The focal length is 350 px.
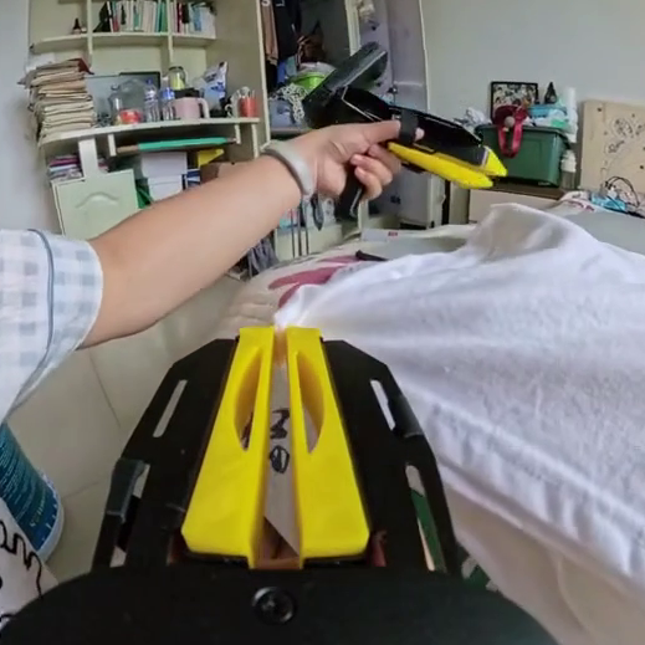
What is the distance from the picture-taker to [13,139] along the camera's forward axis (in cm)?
151.0

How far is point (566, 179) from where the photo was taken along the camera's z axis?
1926 millimetres

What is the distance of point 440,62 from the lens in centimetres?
239.8

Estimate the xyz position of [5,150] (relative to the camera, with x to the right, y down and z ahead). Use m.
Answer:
(-2.001, -1.154, 1.501)

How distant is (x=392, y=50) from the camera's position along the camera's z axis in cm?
253.8

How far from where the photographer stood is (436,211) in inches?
95.25

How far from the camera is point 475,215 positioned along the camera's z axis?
211.8 cm

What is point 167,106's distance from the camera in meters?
1.723

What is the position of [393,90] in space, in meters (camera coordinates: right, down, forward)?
(0.674, -2.052, 2.715)

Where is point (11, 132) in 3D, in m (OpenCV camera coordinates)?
(-1.954, -1.274, 1.484)

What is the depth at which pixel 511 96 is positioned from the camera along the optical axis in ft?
7.081

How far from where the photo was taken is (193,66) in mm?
2146
